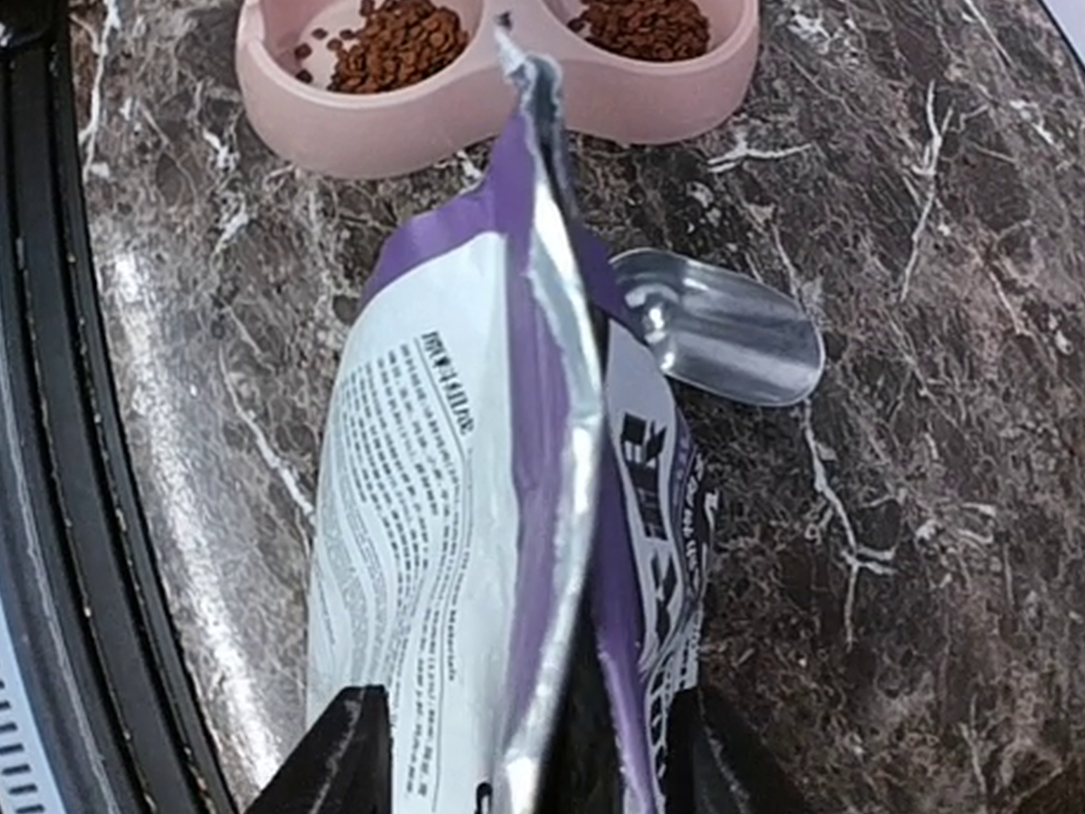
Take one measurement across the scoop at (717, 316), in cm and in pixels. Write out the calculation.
Actual size ~ 5.5 cm
Opposite edges: (695, 385), (732, 273)
Size in pixels = sqrt((732 - 695)**2 + (385 - 273)**2) = 118 px
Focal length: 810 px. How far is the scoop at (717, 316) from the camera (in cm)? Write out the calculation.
Depth = focal length * actual size / size in pixels = 810 * 5.5 / 118 = 37.8 cm
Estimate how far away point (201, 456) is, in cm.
36.7
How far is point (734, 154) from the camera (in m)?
0.45
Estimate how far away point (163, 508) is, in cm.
35.6
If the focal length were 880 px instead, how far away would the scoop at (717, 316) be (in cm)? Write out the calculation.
Depth = focal length * actual size / size in pixels = 880 * 5.5 / 118 = 41.0 cm
